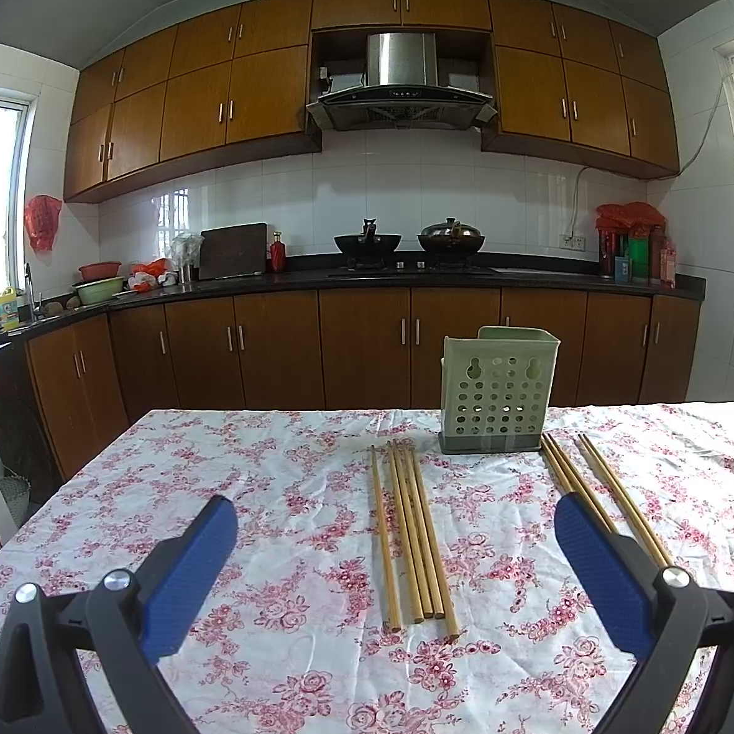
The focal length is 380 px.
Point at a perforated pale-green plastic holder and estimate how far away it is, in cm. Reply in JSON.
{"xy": [498, 373], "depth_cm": 42.2}
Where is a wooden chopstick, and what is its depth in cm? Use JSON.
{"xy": [419, 482], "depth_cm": 39.7}
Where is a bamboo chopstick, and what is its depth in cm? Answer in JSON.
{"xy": [377, 491], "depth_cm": 38.3}
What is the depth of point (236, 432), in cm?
50.6
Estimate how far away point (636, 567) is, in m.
0.07
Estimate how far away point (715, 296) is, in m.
1.41
